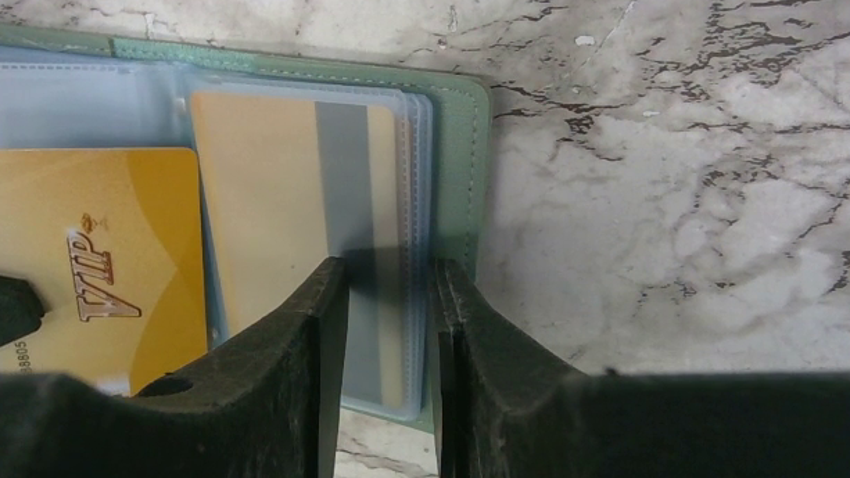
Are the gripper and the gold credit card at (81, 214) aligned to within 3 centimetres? No.
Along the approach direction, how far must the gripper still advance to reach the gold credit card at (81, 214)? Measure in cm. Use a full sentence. The gold credit card at (81, 214) lies ahead of the gripper tips, along the gripper axis, by 1.2 centimetres.
